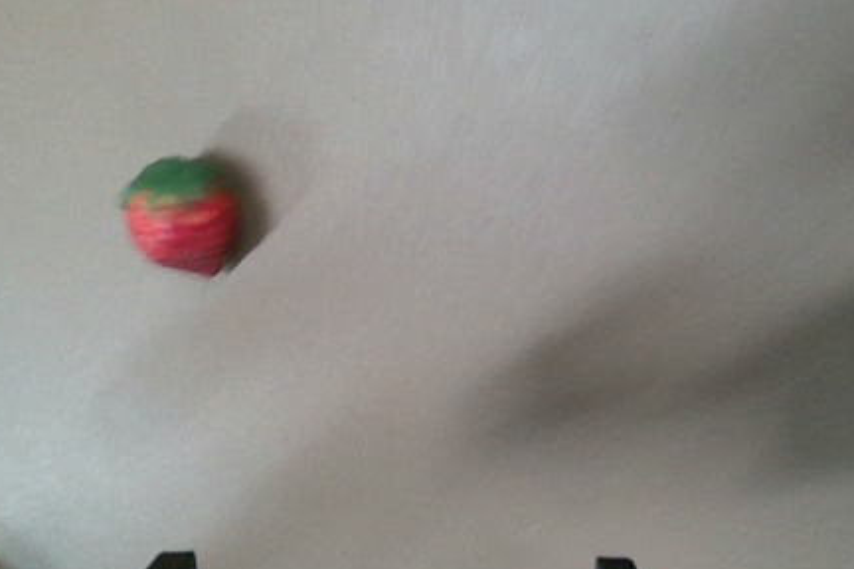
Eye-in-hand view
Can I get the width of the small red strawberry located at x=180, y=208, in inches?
1.4
